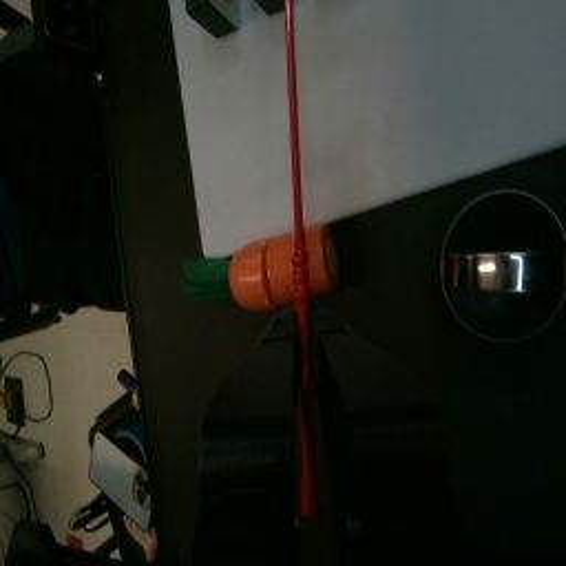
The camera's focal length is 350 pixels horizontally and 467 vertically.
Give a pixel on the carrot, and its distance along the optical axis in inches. x=277, y=273, 9.0 in
